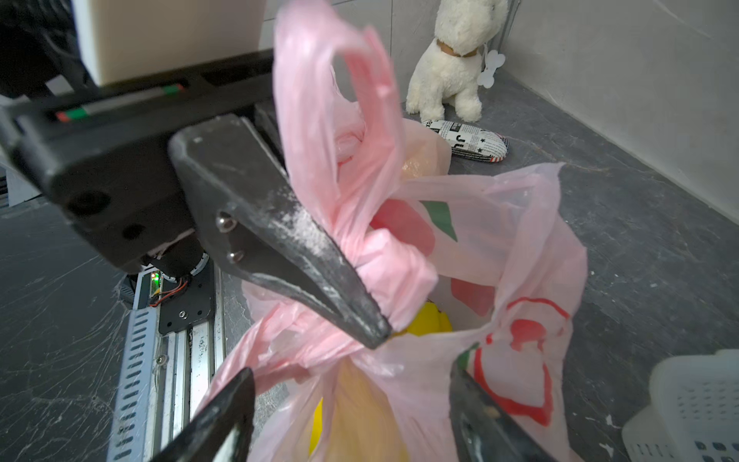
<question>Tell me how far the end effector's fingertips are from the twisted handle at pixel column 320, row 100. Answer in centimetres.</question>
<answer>8.7 cm, roughly.</answer>
